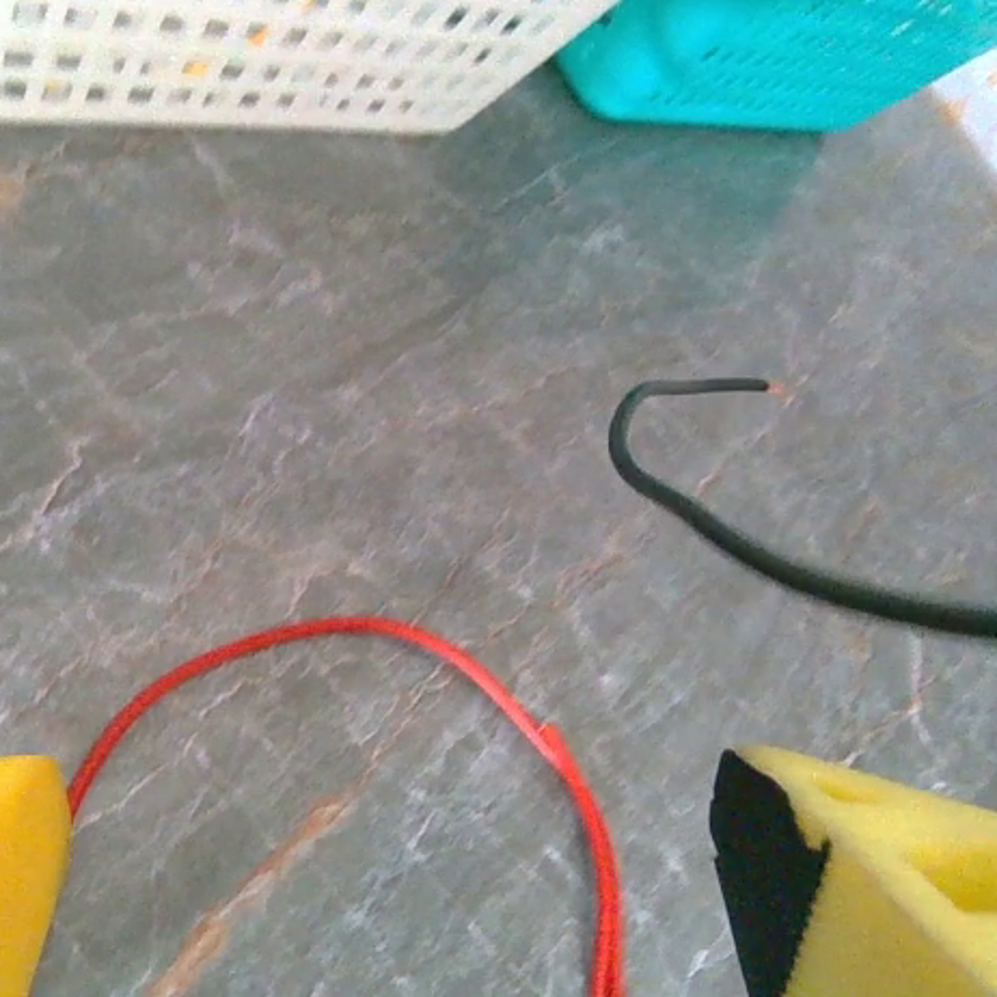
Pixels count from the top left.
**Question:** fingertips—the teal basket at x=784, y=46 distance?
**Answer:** roughly 333 mm

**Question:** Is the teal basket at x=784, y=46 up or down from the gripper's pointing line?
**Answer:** up

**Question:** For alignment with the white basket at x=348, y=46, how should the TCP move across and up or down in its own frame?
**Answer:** 10 mm to the left, then 78 mm up

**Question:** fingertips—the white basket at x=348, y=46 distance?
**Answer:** roughly 193 mm

